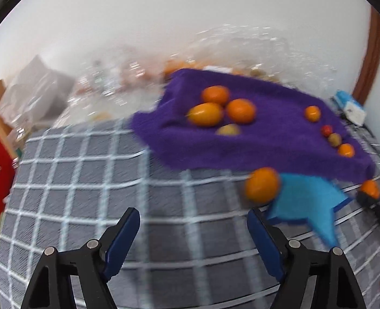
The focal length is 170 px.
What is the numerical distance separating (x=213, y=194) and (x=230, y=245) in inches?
2.05

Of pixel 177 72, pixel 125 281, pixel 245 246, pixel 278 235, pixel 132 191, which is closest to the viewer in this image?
pixel 278 235

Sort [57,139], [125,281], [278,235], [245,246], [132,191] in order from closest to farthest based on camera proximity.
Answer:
[278,235] < [125,281] < [245,246] < [132,191] < [57,139]

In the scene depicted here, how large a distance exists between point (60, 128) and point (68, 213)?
0.140m

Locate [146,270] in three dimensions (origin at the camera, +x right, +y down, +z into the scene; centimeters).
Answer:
(-3.4, 8.8, 10.1)

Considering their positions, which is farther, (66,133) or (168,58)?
(168,58)

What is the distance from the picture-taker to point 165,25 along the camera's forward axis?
32.7 cm

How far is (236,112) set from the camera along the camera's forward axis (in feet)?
0.712

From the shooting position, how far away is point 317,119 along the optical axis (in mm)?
252

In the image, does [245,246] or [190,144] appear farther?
[190,144]

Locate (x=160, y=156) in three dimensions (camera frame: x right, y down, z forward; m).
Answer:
(-0.029, 0.002, 0.161)

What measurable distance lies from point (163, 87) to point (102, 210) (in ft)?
0.681

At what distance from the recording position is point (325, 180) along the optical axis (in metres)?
0.171

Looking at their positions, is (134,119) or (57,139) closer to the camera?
(134,119)

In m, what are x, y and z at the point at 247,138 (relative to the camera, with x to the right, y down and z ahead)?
(0.056, -0.016, 0.157)

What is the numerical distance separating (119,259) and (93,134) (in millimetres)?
178

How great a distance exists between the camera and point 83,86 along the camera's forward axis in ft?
0.726

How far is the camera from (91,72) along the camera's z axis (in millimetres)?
235

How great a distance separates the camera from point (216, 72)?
0.297 m

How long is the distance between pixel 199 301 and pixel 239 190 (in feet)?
0.363

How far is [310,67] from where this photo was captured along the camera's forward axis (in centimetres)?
32.2

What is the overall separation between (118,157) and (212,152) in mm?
106

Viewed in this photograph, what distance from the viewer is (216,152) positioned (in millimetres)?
160
